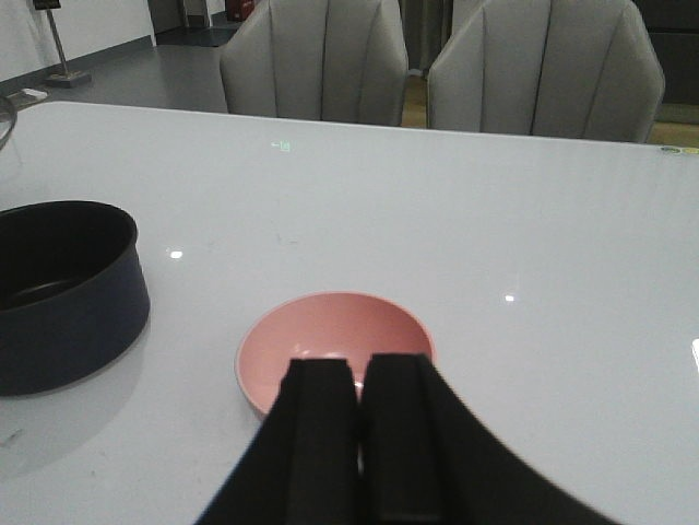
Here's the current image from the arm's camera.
Work out how far the spot at pixel <531, 123> is from the camera's viewpoint. Give it in m.
It's about 1.250 meters away.

Please compare the spot at pixel <168, 143> and the spot at pixel <595, 182> and say which is nearer to the camera.
The spot at pixel <595, 182> is nearer.

Depth to the spot at pixel <571, 489>, please. Give it in m.
Its depth is about 0.340 meters.

Along the viewing direction, how far away is the spot at pixel <332, 105> (m)?
It's 1.394 meters away.

I need to know: is the spot at pixel <355, 210> over 0.9 meters from the camera?
no

How far away from the viewer does the spot at pixel <241, 256> sit (m)?
Approximately 0.576 meters.

